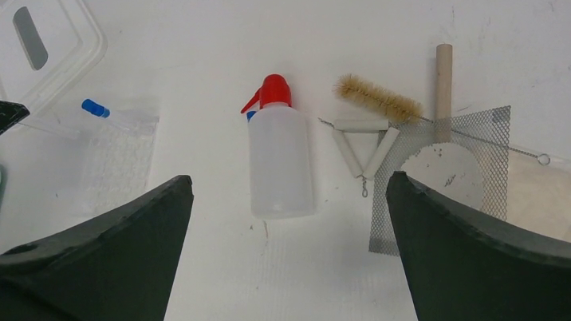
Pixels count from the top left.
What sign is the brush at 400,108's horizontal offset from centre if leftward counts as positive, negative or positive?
Negative.
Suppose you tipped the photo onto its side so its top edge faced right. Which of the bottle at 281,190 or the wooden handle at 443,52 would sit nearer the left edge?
The bottle.
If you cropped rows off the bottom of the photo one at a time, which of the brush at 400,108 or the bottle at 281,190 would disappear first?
The bottle.
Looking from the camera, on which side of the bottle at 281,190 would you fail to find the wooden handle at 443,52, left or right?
Left.
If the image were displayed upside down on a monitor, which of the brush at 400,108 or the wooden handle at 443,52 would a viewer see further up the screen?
The brush.
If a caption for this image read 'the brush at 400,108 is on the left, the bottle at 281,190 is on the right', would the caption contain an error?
Yes.
